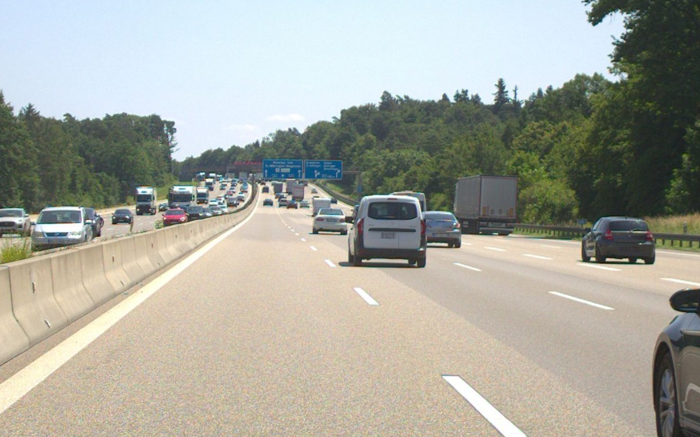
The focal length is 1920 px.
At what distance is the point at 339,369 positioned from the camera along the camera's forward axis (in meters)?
17.3

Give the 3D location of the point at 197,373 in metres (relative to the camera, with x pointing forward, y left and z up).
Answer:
(16.62, 1.32, -1.34)

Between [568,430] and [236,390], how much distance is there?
329 centimetres

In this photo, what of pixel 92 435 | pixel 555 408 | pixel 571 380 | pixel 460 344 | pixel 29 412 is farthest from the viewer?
pixel 460 344

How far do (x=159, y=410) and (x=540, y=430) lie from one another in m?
2.76

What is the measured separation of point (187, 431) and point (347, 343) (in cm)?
819

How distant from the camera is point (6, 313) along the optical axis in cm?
1766

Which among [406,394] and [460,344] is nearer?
[406,394]

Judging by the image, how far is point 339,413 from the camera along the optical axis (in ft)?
45.2

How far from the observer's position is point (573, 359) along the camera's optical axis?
1899 cm

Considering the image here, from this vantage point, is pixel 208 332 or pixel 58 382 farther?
pixel 208 332

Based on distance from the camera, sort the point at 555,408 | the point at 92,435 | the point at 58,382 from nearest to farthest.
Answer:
the point at 92,435
the point at 555,408
the point at 58,382

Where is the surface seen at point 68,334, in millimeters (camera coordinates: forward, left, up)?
(20746, 3050, -1249)

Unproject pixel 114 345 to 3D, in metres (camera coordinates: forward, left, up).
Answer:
(19.31, 2.37, -1.27)

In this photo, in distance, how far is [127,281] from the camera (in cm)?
2967

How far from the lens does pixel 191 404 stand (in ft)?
46.5

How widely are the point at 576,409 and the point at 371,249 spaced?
34.5 m

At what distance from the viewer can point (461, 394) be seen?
50.5 ft

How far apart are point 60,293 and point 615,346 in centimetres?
623

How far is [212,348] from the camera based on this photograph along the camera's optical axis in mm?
19383

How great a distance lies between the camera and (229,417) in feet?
43.9

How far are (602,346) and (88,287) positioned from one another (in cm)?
721

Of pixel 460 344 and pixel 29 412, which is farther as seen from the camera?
pixel 460 344
